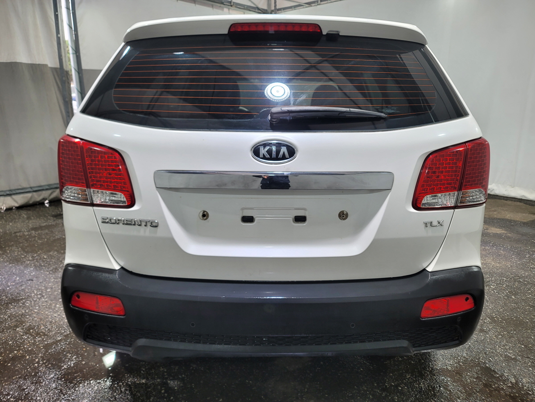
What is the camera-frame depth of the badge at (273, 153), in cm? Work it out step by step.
Edge pixels: (251, 152), (295, 152)
True size parallel to the image plane ≈ 15.1 cm
Size in the image = 295 − 251 = 44 px
Focal length ≈ 390 px
Distance from the camera = focal length × true size / size in the image = 390 × 15.1 / 44 = 133.8 cm
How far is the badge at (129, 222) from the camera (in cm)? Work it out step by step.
Edge pixels: (101, 219), (158, 223)
True size parallel to the image plane ≈ 21.5 cm
Size in the image = √((158 − 101)² + (223 − 219)²) = 57 px
Distance from the camera = focal length × true size / size in the image = 390 × 21.5 / 57 = 147.1 cm
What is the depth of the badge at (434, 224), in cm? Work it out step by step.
Edge pixels: (423, 224), (444, 222)
True size parallel to the image plane ≈ 7.5 cm
Size in the image = √((444 − 423)² + (224 − 222)²) = 21 px
Distance from the camera = focal length × true size / size in the image = 390 × 7.5 / 21 = 139.3 cm
